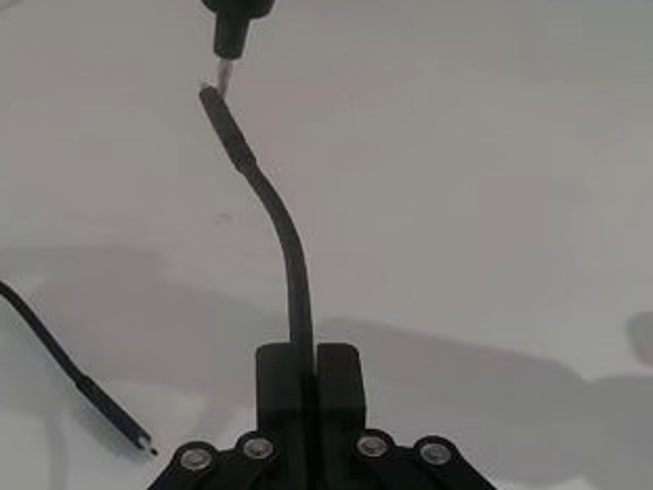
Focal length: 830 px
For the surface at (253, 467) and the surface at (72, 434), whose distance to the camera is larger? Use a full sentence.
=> Comparing the surface at (253, 467) with the surface at (72, 434), the object at greater depth is the surface at (72, 434).
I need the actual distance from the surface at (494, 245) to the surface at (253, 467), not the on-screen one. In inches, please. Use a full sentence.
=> The real-world distance between the surface at (494, 245) and the surface at (253, 467) is approximately 11.7 inches.
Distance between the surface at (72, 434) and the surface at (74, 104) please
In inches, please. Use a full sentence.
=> As the crow flies, the surface at (72, 434) to the surface at (74, 104) is 10.1 inches.
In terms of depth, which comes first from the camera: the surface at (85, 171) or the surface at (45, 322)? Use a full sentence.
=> Comparing the surface at (85, 171) and the surface at (45, 322), the smaller distance from the camera belongs to the surface at (45, 322).
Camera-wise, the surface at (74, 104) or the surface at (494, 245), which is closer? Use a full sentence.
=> Out of the surface at (74, 104) and the surface at (494, 245), closest to the camera is the surface at (494, 245).
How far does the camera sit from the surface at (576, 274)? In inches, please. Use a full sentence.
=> The depth of the surface at (576, 274) is 15.9 inches.
